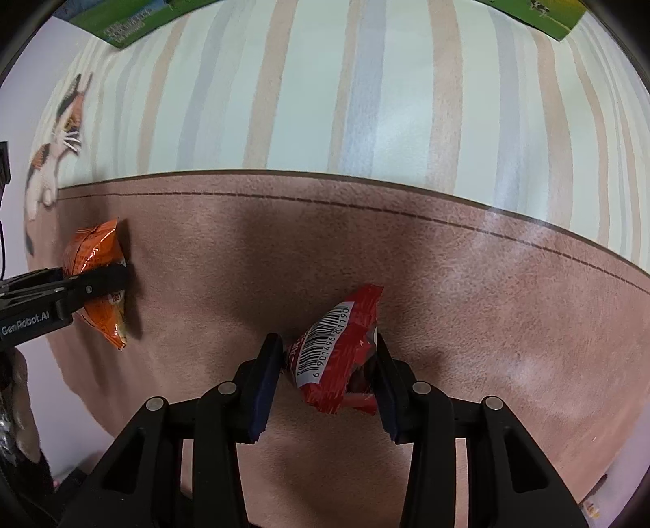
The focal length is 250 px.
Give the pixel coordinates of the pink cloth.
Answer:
(487,325)

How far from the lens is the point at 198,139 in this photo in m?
0.111

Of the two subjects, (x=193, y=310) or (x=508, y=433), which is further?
(x=193, y=310)

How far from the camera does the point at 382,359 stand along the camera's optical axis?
0.095 meters

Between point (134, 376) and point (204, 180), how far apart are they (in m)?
0.177

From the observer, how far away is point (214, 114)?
0.106 m

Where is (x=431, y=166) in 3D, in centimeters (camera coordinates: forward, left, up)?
(9.2, -4.5, 4.6)

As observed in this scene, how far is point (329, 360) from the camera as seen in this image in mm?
89

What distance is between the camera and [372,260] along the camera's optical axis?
10.8 centimetres

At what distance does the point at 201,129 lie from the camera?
109mm

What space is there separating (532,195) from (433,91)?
2.54 inches

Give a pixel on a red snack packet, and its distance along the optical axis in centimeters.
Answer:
[339,358], 8.9 centimeters

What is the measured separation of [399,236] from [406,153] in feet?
0.119

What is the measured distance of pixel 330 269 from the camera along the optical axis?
0.113 metres

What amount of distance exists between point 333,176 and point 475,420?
110 mm

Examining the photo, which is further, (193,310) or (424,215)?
(193,310)

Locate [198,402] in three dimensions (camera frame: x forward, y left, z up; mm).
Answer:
(65, 40, -40)

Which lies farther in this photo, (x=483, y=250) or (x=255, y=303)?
(x=255, y=303)

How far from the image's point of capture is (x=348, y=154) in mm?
100
